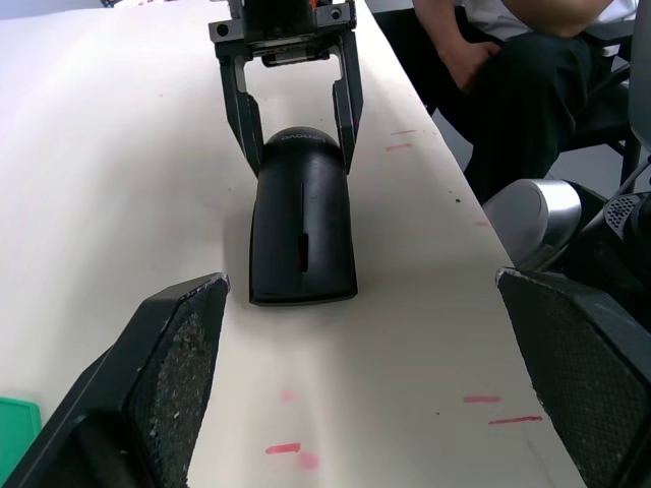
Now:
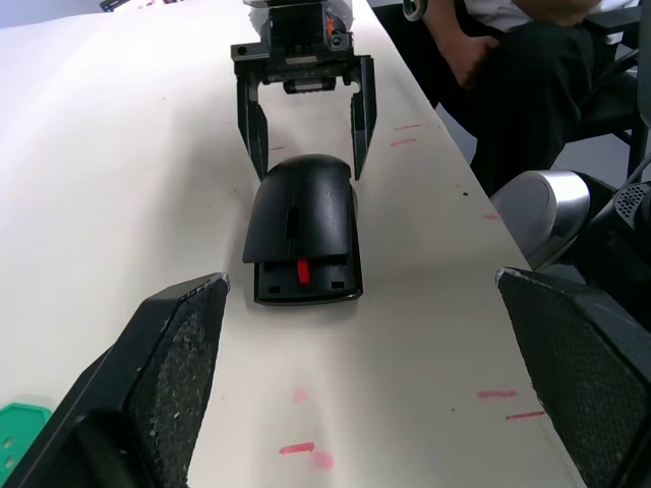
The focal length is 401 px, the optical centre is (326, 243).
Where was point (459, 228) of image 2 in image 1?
[451, 234]
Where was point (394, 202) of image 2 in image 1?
[388, 207]
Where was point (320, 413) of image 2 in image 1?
[309, 414]
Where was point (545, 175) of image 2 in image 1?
[538, 183]
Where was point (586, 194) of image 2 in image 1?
[577, 204]
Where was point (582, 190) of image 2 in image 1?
[574, 200]
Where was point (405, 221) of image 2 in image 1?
[398, 225]
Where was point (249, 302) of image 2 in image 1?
[244, 302]
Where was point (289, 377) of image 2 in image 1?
[279, 378]
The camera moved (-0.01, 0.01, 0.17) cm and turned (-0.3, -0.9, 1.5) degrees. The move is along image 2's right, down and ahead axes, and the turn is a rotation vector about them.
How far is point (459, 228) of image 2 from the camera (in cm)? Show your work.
Same point in image 1: (451, 234)
Lens distortion: small
Without the rotation = (451, 234) rotated by (0.3, 0.9, -1.5) degrees = (458, 228)
Disparity in x = 458 − 459 = -1 px, too small to triangulate
Estimated depth ≈ 24.5 cm
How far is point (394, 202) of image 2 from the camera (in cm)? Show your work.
Same point in image 1: (388, 207)
Lens distortion: small
Without the rotation = (388, 207) rotated by (0.3, 0.9, -1.5) degrees = (394, 203)
Disparity in y = 203 − 202 = 1 px, too small to triangulate
Estimated depth ≈ 26.8 cm
